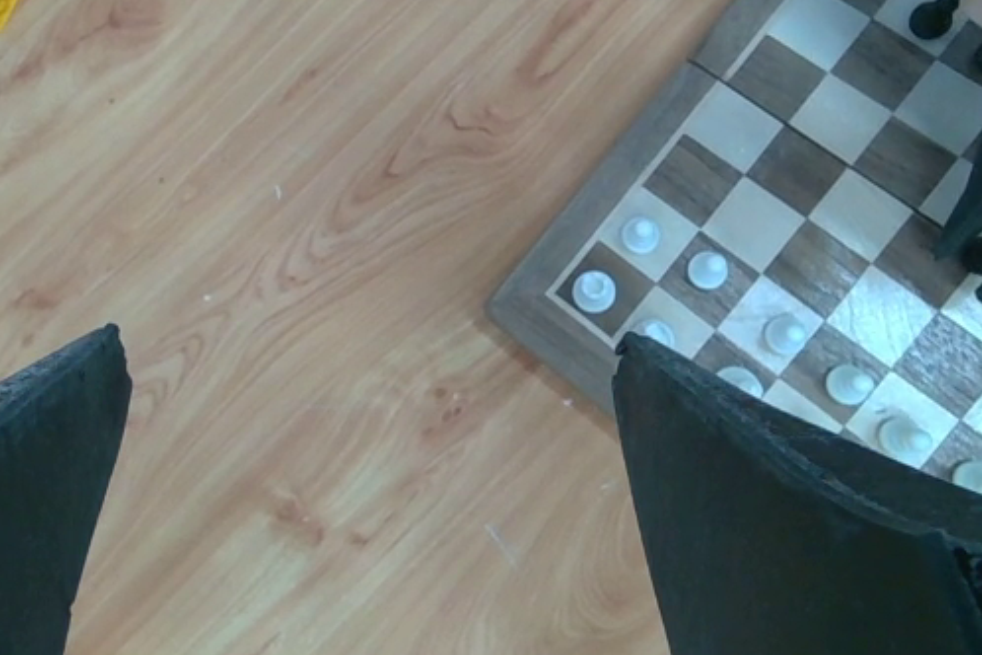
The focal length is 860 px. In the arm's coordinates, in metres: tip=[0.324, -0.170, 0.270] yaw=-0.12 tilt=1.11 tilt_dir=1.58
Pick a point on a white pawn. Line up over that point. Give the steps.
White pawn: at (592, 291)
Going straight down, the gripper lands at: (507, 397)
Offset right in the image ≈ 0.040 m
Offset up in the image ≈ 0.044 m
Image right, in the arm's axes = (cos(yaw), sin(yaw)) = (cos(-0.12), sin(-0.12)) = (0.993, -0.120)
Image up, in the arm's axes = (-sin(yaw), cos(yaw)) = (0.120, 0.993)
Move = offset right * image right + offset up * image up = 0.040 * (0.993, -0.120) + 0.044 * (0.120, 0.993) = (0.045, 0.039) m
Goal = tip + move = (0.324, -0.170) + (0.045, 0.039) = (0.369, -0.131) m
Length of the move = sqrt(0.045^2 + 0.039^2) = 0.060 m
Lined up before the move (within 0.02 m)? 0.060 >= 0.02, so no
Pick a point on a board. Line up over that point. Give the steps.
Board: at (789, 158)
Going straight down, the gripper lands at: (507, 397)
Offset right in the image ≈ 0.124 m
Offset up in the image ≈ 0.099 m
Image right, in the arm's axes = (cos(yaw), sin(yaw)) = (cos(-0.12), sin(-0.12)) = (0.993, -0.120)
Image up, in the arm's axes = (-sin(yaw), cos(yaw)) = (0.120, 0.993)
Move = offset right * image right + offset up * image up = 0.124 * (0.993, -0.120) + 0.099 * (0.120, 0.993) = (0.135, 0.083) m
Goal = tip + move = (0.324, -0.170) + (0.135, 0.083) = (0.459, -0.087) m
Length of the move = sqrt(0.135^2 + 0.083^2) = 0.158 m
Lined up before the move (within 0.02 m)? 0.158 >= 0.02, so no
